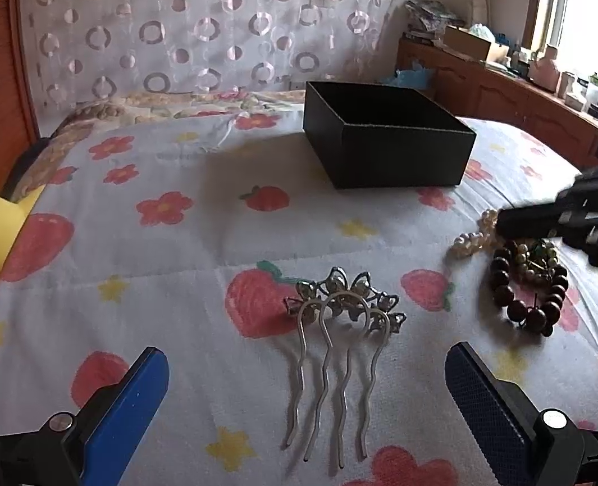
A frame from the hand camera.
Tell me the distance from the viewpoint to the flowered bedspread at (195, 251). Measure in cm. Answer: 21.2 centimeters
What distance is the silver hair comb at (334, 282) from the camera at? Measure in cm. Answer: 17.7 centimeters
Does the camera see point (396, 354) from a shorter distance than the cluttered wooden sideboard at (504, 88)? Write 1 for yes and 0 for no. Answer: 1
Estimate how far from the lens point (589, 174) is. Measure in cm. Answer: 16.8 centimeters
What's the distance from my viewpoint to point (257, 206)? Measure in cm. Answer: 25.2 centimeters
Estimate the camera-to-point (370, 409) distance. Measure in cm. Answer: 14.0 centimeters
